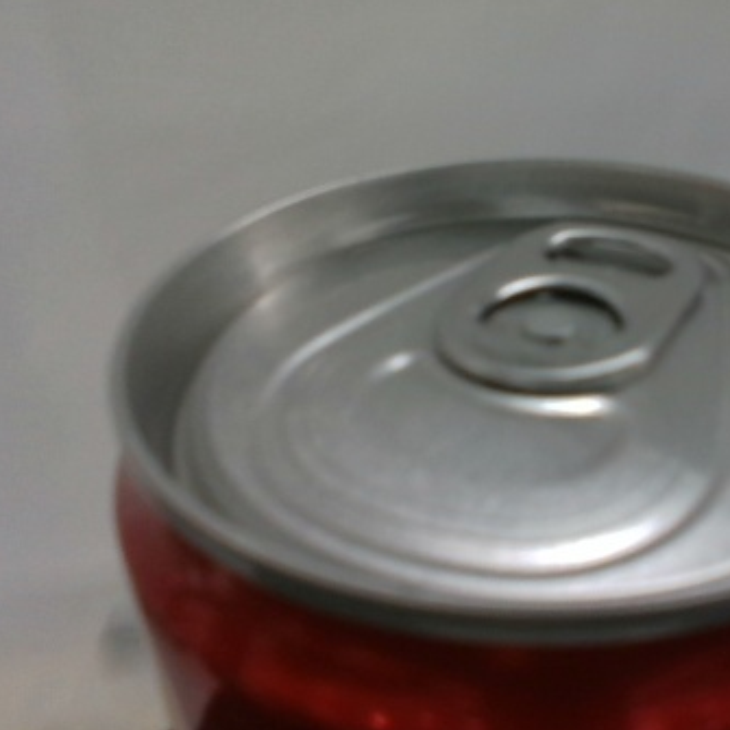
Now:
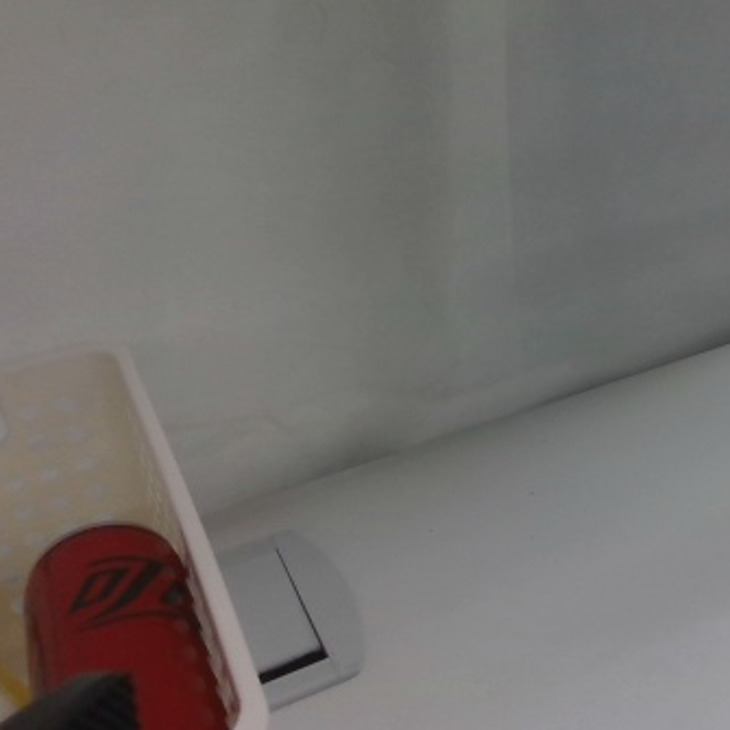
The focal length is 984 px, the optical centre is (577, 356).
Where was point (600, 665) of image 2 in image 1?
out of view
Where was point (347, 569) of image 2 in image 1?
out of view
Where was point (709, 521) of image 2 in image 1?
out of view
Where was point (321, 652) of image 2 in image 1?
out of view
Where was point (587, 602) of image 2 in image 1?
out of view
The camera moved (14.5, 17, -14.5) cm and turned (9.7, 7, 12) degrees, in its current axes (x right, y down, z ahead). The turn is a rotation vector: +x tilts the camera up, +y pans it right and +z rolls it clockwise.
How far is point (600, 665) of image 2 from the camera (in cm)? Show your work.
Match in image 1: out of view, so can't triangulate
Depth by eye: about 43.7 cm
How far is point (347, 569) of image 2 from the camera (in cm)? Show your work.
Match in image 1: out of view, so can't triangulate
Depth by eye: about 49.6 cm
